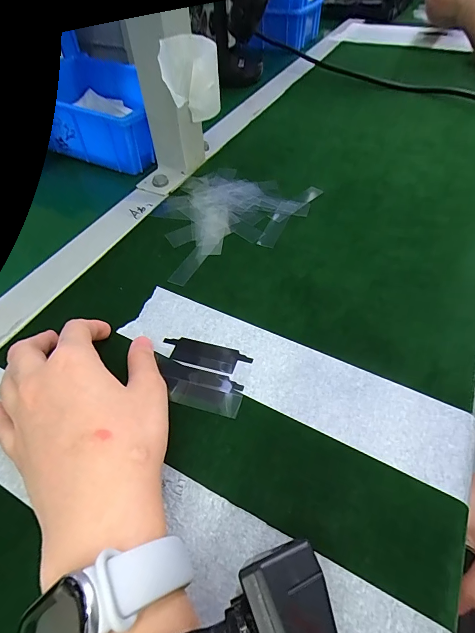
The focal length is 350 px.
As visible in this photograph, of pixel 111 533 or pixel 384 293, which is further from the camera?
pixel 384 293

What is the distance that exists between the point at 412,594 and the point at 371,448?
0.064 m

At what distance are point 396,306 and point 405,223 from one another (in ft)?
0.361

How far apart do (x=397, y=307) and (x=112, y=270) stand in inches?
9.12

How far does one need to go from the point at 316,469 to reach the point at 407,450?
5.2 cm

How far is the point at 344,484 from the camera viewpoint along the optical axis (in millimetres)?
186

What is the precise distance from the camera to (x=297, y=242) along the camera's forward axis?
313 millimetres

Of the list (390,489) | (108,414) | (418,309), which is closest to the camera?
(108,414)

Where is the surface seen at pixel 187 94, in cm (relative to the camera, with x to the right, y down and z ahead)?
(-4.9, -21.5, 34.3)

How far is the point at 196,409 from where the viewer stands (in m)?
0.218

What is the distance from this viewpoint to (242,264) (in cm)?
30.0

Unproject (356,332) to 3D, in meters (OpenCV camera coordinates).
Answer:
(0.083, 0.011, 0.248)

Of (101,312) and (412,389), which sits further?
(101,312)

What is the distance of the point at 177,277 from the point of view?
292 mm

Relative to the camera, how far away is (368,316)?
0.258 meters

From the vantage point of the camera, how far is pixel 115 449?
14.7 centimetres

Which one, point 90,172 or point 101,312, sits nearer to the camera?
point 101,312

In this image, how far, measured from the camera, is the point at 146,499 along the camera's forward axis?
0.446 ft

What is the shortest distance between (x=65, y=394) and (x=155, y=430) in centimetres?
4.6

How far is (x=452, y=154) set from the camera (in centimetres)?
42.5

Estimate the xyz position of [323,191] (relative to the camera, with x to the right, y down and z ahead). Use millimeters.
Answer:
(88, -128, 362)

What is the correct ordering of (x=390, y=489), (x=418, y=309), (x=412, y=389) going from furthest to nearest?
(x=418, y=309)
(x=412, y=389)
(x=390, y=489)

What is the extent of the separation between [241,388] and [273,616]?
0.386 feet
